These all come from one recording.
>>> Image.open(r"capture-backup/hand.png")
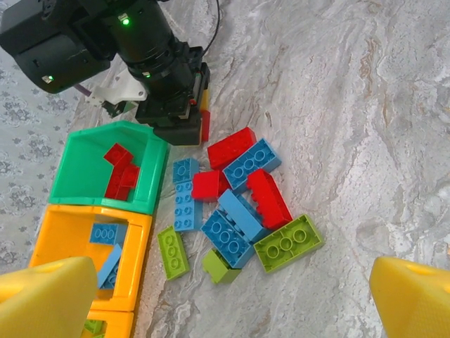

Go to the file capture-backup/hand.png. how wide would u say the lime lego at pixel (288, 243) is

Around 0.034 m

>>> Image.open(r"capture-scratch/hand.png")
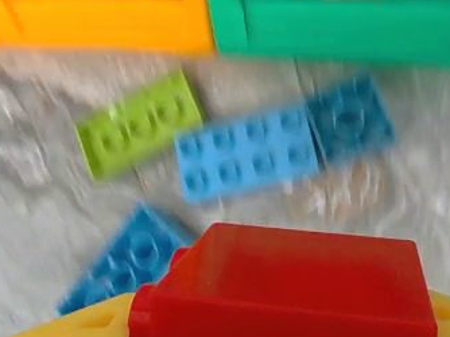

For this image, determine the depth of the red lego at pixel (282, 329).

Around 0.062 m

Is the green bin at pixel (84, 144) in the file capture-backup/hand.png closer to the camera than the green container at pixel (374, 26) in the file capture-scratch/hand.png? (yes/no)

No

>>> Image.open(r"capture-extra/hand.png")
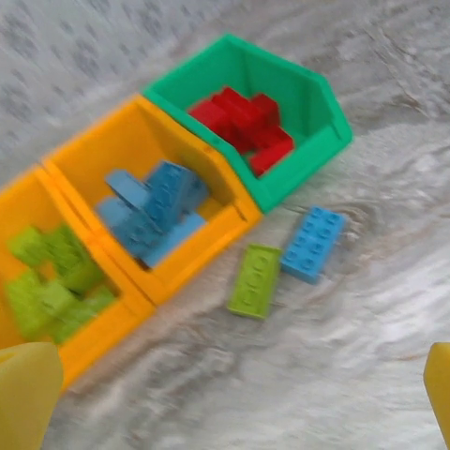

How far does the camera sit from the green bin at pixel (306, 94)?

Around 0.352 m

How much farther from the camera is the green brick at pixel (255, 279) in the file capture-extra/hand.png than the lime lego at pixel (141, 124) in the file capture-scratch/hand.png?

0.054 m

